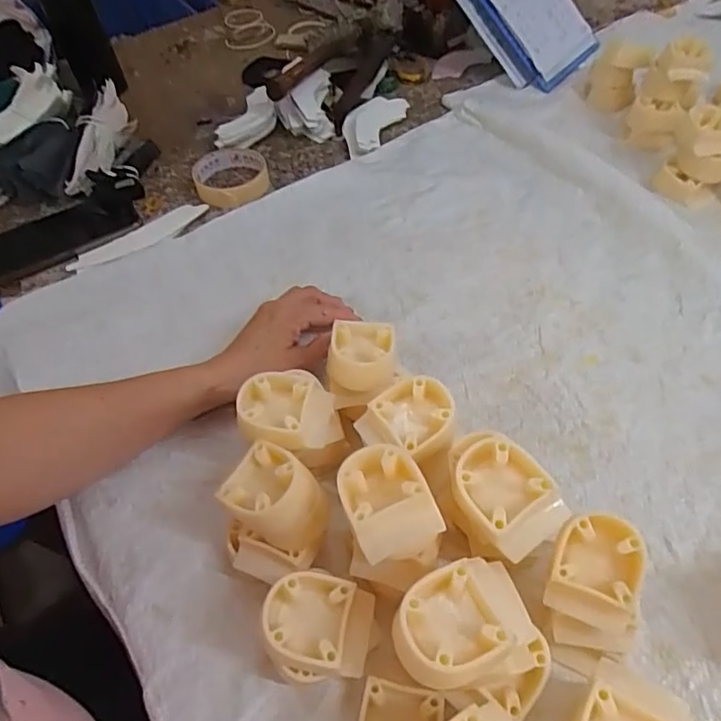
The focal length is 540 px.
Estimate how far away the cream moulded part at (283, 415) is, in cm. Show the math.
Endpoints: (236, 417), (339, 417)
Real span ≈ 7.0 cm
Span in the image = 339 - 236 = 103 px
Distance = focal length × real span / span in the image = 540 × 7.0 / 103 = 36.7 cm
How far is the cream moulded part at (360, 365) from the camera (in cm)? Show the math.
Endpoints: (358, 321), (358, 408)
Real span ≈ 6.3 cm
Span in the image = 408 - 321 = 87 px
Distance = focal length × real span / span in the image = 540 × 6.3 / 87 = 39.1 cm
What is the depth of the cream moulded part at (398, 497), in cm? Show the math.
Endpoints: (362, 448), (413, 558)
Real span ≈ 6.8 cm
Span in the image = √((413 - 362)² + (558 - 448)²) = 121 px
Distance = focal length × real span / span in the image = 540 × 6.8 / 121 = 30.3 cm
